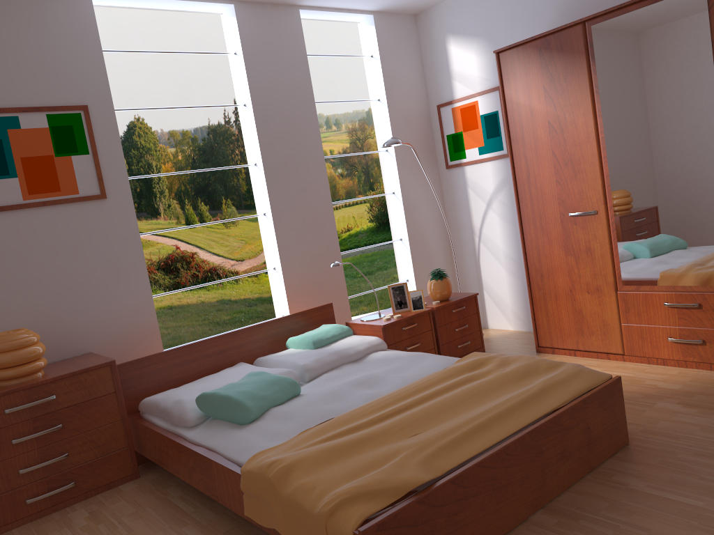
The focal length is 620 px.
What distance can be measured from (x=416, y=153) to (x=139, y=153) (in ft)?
8.78

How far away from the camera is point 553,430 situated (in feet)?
7.48

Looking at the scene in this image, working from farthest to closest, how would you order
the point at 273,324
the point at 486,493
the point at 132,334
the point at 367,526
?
the point at 273,324 → the point at 132,334 → the point at 486,493 → the point at 367,526

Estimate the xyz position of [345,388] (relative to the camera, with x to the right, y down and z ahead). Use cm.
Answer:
(-6, 58, 297)

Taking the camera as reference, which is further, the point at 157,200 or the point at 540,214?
the point at 157,200

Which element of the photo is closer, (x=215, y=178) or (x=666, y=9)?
(x=666, y=9)

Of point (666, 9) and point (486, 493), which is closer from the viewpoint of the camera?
point (486, 493)

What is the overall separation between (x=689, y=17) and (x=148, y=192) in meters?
4.48

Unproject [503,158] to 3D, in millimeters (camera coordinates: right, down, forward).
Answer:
(1092, -812, 4600)

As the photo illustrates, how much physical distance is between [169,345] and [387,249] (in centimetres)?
250

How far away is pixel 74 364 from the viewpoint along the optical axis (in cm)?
312

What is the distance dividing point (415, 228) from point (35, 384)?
299cm

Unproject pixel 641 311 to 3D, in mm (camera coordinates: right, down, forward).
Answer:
(1623, 249, 3533)

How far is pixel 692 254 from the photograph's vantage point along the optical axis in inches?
128

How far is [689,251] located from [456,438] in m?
1.91

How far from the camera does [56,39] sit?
331 cm

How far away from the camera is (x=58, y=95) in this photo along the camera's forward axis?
331 centimetres

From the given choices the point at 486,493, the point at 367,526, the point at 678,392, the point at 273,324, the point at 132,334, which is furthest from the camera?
the point at 273,324

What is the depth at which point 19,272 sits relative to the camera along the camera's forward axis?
318 centimetres

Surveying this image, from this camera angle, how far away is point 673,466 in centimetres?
237

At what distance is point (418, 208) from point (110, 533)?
10.6 feet

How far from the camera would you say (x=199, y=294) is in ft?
19.6

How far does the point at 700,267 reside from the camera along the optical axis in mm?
3225
